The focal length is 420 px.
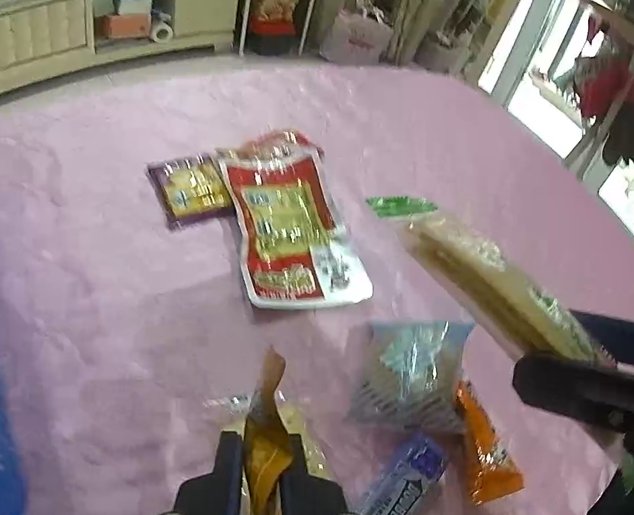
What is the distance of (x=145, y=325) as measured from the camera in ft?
0.721

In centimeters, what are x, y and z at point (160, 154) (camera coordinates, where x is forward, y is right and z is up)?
(32.9, -13.0, 9.2)

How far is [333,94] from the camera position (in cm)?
48.0

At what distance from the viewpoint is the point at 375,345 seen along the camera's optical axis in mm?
235

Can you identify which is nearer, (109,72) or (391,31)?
(109,72)

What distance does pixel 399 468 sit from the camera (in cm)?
18.4

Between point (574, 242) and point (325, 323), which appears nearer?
point (325, 323)

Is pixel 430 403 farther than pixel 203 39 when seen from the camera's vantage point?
No

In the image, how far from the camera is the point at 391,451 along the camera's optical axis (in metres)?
0.207

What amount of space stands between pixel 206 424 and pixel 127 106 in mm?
332

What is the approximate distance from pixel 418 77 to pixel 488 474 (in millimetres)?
597

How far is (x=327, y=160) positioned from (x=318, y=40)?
5.113 feet

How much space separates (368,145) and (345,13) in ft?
4.756

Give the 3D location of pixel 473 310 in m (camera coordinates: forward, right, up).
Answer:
(0.126, 0.051, -0.015)

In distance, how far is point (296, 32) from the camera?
5.226 feet

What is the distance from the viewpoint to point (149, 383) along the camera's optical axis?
0.198 m

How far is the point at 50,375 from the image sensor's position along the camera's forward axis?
18.3 centimetres

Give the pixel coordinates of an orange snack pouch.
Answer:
[262, 491]
